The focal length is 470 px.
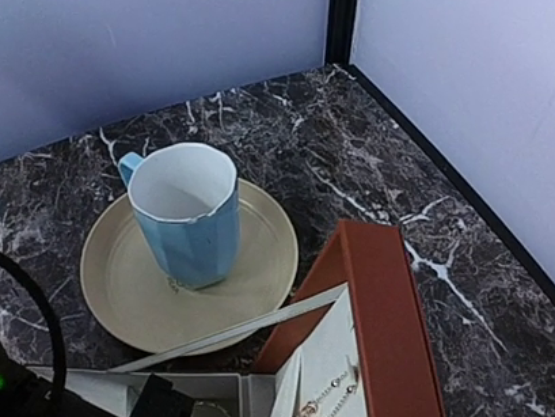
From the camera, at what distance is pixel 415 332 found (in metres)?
0.15

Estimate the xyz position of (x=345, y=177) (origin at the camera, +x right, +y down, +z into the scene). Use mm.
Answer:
(75, -34, 509)

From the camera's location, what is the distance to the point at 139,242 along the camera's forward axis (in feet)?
1.44

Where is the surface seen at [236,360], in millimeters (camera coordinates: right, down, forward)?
(-35, 126, 372)

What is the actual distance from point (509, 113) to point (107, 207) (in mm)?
415

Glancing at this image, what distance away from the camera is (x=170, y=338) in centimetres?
37.3

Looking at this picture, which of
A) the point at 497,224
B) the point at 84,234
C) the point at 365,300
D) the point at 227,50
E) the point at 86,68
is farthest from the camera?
the point at 227,50

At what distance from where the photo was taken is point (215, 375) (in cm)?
30.6

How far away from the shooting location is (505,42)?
1.304 ft

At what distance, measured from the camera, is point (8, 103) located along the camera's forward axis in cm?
53.0

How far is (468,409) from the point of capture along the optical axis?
0.34 metres

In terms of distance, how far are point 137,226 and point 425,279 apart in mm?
285

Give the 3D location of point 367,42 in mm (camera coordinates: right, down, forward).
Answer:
(128, -240, 635)

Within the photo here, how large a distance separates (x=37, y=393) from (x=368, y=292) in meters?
0.16

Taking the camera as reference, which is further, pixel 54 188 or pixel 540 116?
pixel 54 188

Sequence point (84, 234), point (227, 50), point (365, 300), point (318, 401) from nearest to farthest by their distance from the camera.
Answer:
point (365, 300) < point (318, 401) < point (84, 234) < point (227, 50)

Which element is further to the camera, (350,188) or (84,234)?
(350,188)

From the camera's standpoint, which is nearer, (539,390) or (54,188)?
(539,390)

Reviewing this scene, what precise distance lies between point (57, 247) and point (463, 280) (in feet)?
1.33

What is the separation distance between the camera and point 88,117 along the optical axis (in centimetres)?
60.5

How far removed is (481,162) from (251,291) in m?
0.30

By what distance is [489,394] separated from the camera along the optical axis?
34.6 cm

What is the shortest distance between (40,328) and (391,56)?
53.2 cm
